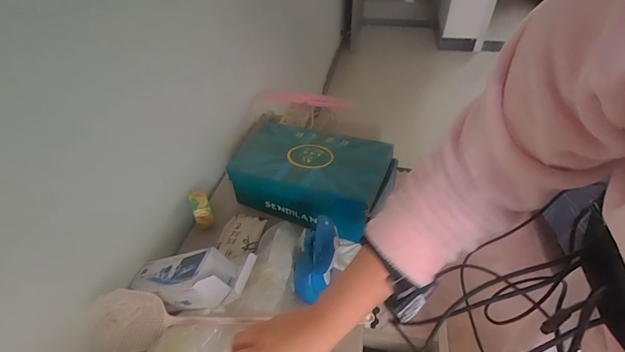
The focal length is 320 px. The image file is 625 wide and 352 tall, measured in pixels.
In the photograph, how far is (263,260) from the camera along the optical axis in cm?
60.4

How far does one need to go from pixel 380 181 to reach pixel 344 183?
78 mm

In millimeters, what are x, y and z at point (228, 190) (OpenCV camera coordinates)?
(-215, 38, 829)

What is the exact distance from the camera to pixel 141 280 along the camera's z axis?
0.58 meters

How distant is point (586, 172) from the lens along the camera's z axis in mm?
266

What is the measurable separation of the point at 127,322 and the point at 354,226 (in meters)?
0.44

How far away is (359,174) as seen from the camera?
0.70 meters

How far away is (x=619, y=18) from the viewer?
6.53 inches

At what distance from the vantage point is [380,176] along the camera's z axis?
0.70 m

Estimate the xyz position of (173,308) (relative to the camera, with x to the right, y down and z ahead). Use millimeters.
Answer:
(-235, 224, 551)

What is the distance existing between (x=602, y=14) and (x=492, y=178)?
14.7 cm

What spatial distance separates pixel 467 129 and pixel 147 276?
0.56 m

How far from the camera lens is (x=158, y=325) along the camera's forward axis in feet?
1.68

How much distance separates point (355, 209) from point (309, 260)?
6.78 inches

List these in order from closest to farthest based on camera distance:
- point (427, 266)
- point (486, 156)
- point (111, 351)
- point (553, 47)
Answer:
point (553, 47), point (486, 156), point (427, 266), point (111, 351)

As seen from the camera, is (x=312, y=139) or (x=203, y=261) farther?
(x=312, y=139)

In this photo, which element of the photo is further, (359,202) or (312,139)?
(312,139)

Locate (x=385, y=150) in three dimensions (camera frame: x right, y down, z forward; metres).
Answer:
(0.164, -0.056, 0.724)

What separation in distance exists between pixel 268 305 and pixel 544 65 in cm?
50.5

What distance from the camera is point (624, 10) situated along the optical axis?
0.536ft

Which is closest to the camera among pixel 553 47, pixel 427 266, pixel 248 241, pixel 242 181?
pixel 553 47

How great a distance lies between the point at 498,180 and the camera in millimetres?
289

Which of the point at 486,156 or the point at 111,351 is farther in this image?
the point at 111,351
